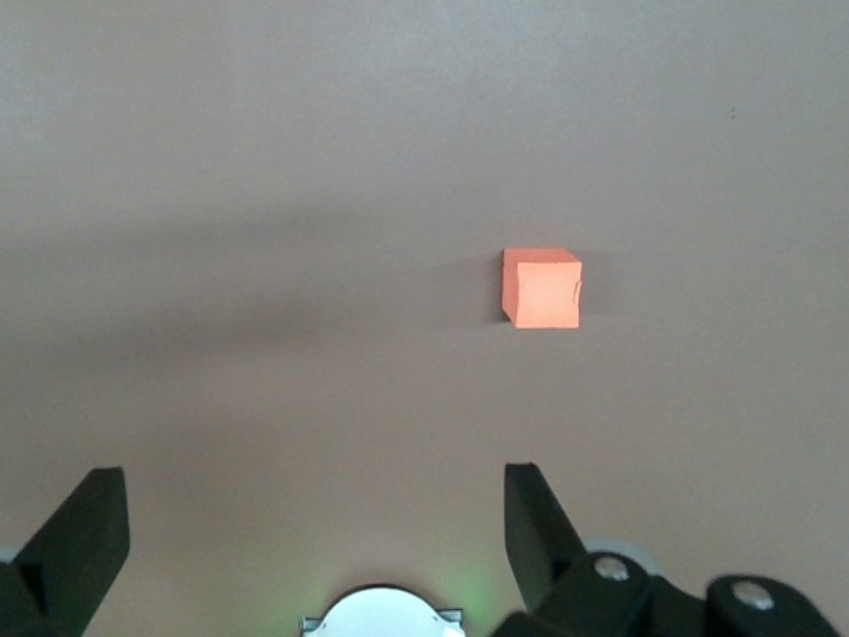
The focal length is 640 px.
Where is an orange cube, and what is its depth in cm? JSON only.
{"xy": [544, 289], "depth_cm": 59.1}
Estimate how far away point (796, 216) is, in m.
0.630
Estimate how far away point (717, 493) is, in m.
0.696
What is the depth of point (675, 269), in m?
0.646
